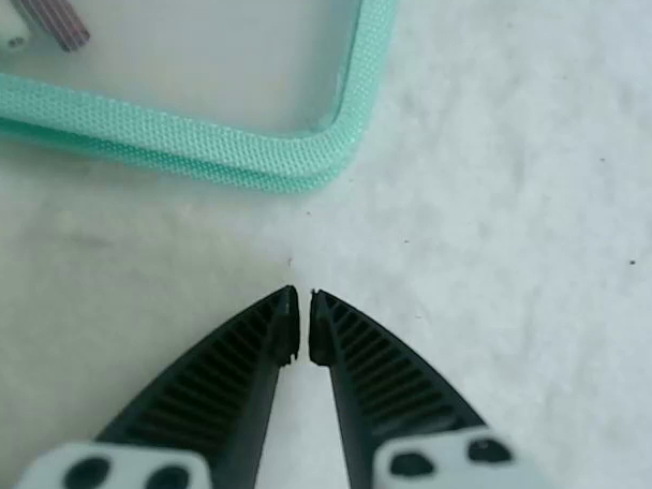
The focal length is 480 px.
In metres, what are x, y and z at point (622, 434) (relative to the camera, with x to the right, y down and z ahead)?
(0.116, 0.074, 0.186)

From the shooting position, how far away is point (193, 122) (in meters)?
0.153

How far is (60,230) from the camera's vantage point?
161 millimetres

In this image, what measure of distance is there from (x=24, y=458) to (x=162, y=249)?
0.077 meters

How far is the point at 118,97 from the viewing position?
0.538 ft

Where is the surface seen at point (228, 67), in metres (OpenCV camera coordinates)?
(-0.034, -0.062, 0.169)

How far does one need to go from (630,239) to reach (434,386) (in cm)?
14.1

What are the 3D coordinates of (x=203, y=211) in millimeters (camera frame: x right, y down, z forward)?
(-42, -11, 168)

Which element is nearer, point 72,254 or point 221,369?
point 221,369

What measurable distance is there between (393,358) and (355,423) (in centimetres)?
2.0

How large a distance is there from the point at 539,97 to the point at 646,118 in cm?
4.7

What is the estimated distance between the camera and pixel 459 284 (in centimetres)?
18.2

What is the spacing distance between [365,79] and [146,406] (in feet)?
0.400

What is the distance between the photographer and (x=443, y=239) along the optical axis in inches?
7.16

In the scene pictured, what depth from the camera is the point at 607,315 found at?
189 millimetres

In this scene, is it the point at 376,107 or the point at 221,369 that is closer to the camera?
the point at 221,369

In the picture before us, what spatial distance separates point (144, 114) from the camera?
151mm

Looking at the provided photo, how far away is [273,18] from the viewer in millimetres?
172

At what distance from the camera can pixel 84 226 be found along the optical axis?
16.2cm

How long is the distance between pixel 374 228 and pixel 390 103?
4.8 centimetres
